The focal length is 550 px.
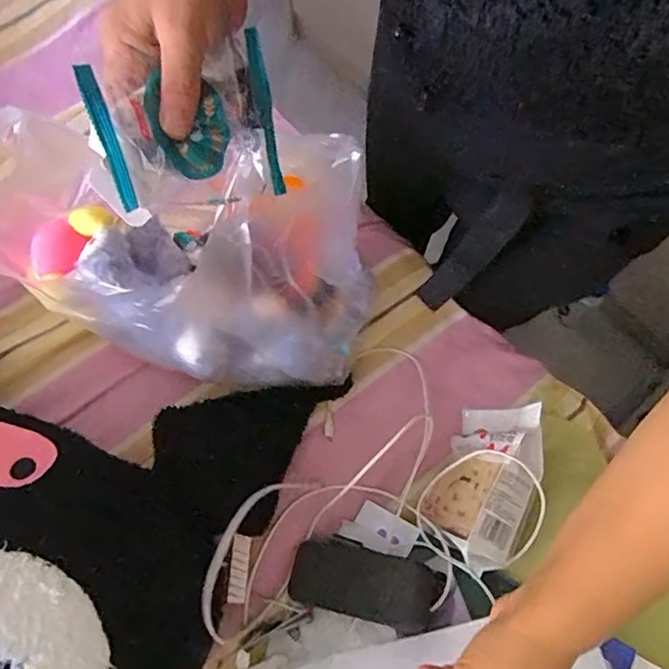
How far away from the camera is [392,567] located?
1.919 ft

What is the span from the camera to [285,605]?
600mm

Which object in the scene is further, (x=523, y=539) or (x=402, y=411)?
(x=402, y=411)

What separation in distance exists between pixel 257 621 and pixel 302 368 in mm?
277

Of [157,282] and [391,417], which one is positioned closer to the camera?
[157,282]

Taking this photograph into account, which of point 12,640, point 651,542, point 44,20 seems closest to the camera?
point 651,542

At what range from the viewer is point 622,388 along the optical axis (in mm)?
1166

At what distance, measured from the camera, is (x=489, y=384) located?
0.695 metres

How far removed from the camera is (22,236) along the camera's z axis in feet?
1.770

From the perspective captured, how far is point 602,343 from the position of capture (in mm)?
1202

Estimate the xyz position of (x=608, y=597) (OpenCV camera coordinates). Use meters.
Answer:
(0.156, 0.149, 0.311)

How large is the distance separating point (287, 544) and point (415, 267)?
0.378 metres

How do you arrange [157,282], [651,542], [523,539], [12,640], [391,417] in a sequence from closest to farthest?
[651,542] < [12,640] < [523,539] < [157,282] < [391,417]

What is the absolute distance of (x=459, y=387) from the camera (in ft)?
2.253

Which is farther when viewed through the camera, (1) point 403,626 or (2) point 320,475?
(2) point 320,475

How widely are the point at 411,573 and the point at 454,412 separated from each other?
196mm

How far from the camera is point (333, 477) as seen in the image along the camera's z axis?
0.646m

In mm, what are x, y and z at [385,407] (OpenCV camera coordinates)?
(63, 90, 679)

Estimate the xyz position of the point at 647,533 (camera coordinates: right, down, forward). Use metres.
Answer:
(0.176, 0.112, 0.308)

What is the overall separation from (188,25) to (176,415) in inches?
16.00

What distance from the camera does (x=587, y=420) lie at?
0.679 meters

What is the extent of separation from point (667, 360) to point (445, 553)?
2.764 ft

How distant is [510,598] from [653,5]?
33.2 cm
